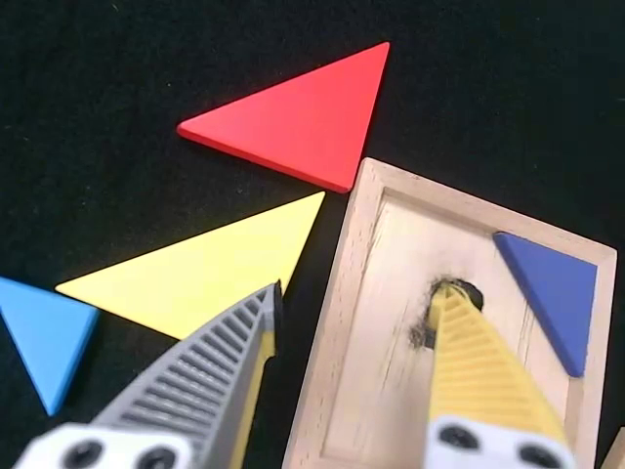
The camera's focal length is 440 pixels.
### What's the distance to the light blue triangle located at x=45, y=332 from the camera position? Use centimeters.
13.5 cm

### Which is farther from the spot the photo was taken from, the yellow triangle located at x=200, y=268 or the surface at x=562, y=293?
the surface at x=562, y=293

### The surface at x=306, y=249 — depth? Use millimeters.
166 mm

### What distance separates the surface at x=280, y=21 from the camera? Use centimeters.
17.9 cm

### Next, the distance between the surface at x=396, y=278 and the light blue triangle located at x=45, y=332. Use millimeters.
120 mm

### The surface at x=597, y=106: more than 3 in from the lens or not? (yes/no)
yes

